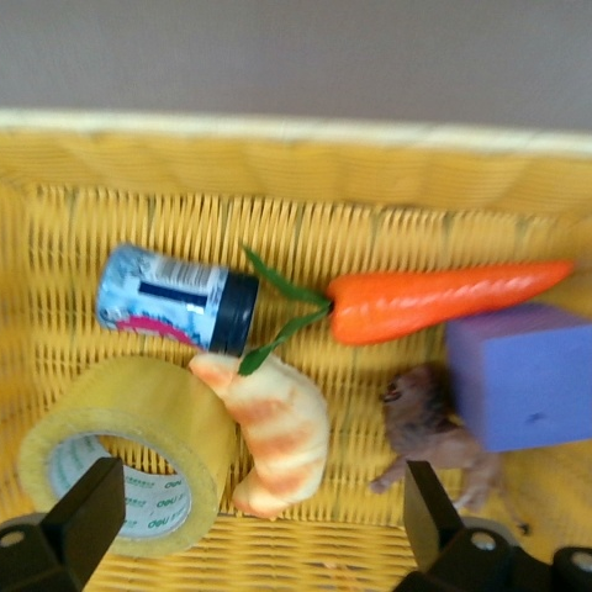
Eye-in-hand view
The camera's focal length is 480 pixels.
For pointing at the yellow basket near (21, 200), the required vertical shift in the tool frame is up.
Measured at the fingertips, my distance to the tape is 11.1 centimeters.
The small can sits 10.7 centimeters from the gripper's fingertips.
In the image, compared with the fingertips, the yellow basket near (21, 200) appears higher.
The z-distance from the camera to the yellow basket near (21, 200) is 27.1 centimeters.
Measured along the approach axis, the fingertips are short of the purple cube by 7.7 centimeters.
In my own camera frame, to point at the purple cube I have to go up.
